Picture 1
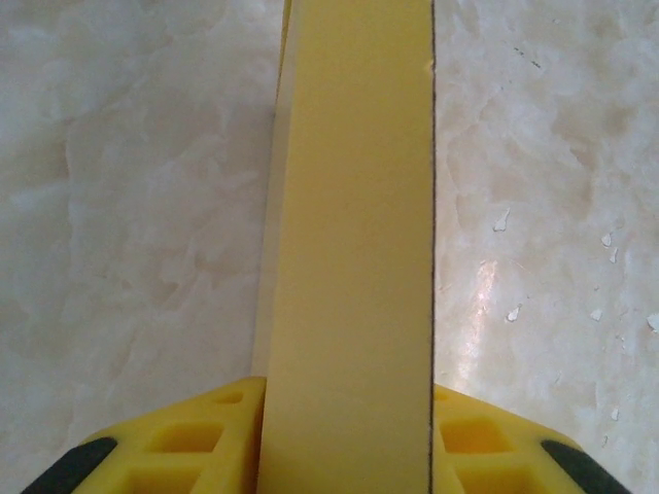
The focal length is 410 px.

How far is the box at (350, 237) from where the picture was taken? About 7.0cm
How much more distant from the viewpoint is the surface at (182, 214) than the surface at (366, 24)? About 12.6cm
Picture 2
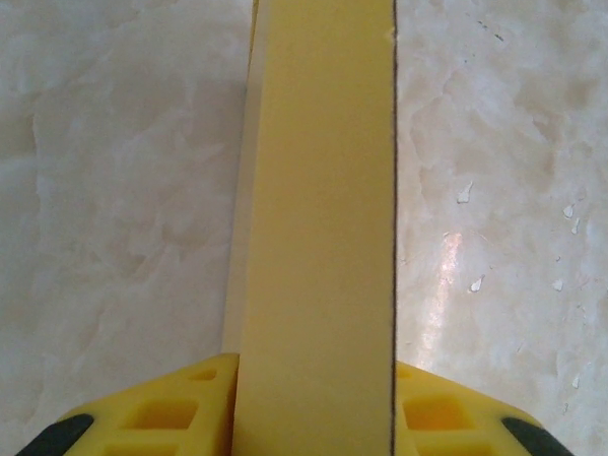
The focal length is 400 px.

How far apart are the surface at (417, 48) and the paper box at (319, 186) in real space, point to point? About 21.8cm
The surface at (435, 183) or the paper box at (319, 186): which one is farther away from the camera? The surface at (435, 183)
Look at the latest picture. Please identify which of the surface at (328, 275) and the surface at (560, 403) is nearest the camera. The surface at (328, 275)
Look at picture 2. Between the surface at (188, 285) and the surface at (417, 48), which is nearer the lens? The surface at (188, 285)
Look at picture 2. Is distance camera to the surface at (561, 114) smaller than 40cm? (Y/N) Y
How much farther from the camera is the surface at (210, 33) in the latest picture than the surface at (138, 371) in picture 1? 3.5cm
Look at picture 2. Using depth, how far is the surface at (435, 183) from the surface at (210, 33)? About 15.3cm
